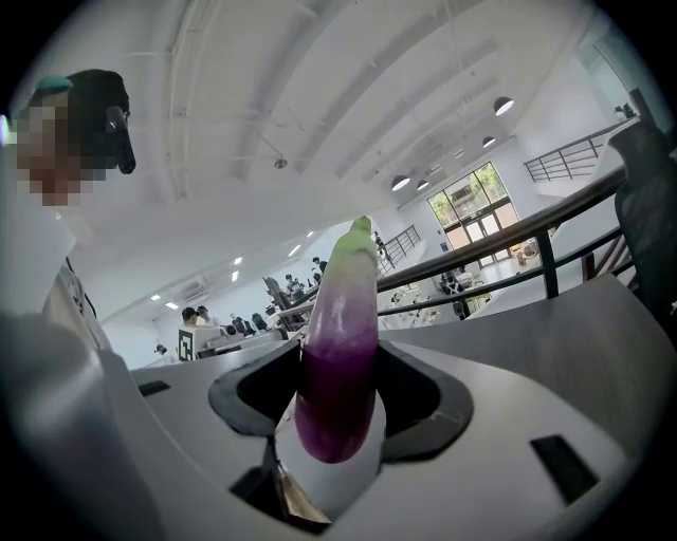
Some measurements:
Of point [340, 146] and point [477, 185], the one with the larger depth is point [477, 185].
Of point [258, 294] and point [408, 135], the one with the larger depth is point [258, 294].
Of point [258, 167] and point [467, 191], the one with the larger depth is point [467, 191].
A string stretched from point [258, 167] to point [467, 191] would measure 7.7 m.
